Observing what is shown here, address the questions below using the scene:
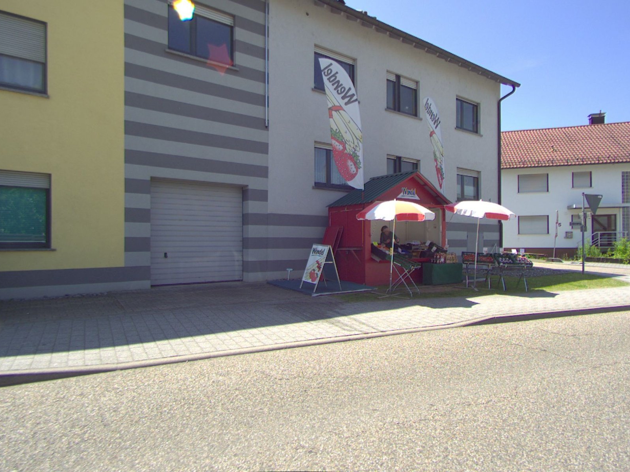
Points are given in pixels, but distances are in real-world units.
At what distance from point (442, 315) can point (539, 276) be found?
24.0ft

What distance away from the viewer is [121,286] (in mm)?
8201

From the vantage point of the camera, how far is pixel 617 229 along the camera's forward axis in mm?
25905

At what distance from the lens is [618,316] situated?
742 cm

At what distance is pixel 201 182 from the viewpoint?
970 centimetres

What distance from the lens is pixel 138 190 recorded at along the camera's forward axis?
8459 millimetres

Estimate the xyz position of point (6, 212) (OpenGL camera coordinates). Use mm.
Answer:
(-5963, 436, -7253)

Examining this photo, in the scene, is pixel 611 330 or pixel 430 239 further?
pixel 430 239

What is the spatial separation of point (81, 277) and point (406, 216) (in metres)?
6.80

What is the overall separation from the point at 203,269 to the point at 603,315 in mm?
8525

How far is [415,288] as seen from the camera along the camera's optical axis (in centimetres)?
964

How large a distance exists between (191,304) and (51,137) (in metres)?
4.39

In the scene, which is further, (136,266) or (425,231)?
(425,231)

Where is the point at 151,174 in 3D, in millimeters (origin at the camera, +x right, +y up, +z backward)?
(-3702, 1352, -8646)

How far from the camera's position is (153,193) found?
9.03 m

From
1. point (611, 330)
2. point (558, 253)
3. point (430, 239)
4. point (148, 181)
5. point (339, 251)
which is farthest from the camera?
point (558, 253)

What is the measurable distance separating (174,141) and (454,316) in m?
7.03

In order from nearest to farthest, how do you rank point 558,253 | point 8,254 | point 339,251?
point 8,254
point 339,251
point 558,253

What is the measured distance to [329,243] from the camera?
10.5m

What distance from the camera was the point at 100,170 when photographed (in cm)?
801

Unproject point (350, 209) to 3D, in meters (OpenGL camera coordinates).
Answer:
(0.93, 0.68, -10.21)

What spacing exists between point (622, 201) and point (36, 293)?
98.8 feet

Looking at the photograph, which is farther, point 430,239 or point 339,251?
point 430,239
